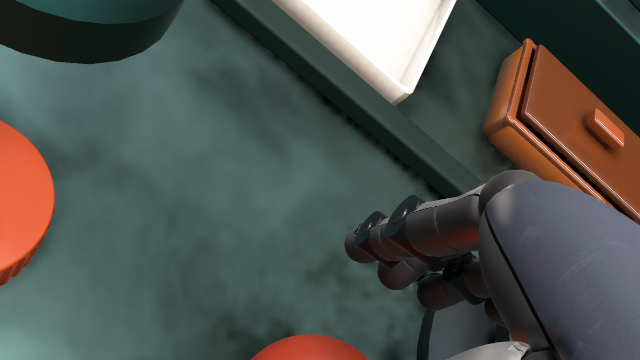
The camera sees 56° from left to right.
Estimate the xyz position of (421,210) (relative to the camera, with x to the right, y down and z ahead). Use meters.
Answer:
(0.028, 0.008, 0.169)

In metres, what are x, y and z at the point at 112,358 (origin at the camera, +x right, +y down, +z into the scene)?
(-0.068, 0.058, 0.199)

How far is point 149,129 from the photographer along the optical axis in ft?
0.801

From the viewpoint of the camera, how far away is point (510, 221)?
4.72 inches

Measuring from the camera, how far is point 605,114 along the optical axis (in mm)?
408

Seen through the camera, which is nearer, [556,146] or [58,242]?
[58,242]

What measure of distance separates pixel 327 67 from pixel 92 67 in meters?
0.111

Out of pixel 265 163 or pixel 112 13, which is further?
pixel 265 163

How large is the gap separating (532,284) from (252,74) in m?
0.208

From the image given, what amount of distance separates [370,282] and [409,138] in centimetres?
8.0

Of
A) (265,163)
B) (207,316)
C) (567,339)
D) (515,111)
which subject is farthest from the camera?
(515,111)

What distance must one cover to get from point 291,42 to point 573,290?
0.220 metres

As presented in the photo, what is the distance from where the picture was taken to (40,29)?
0.134 metres

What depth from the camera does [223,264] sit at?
0.774 ft

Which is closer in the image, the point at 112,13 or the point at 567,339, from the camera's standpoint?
the point at 567,339

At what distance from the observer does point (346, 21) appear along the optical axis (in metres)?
0.342

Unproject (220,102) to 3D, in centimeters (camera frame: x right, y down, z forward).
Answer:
(-4.4, -3.5, 27.0)

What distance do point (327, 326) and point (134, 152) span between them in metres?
0.104

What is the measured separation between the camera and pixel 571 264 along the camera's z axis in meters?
0.101

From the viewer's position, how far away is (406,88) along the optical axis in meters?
0.313

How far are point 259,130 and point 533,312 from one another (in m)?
0.192

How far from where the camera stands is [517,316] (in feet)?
0.344

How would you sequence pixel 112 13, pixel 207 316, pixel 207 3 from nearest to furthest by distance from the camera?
1. pixel 112 13
2. pixel 207 316
3. pixel 207 3
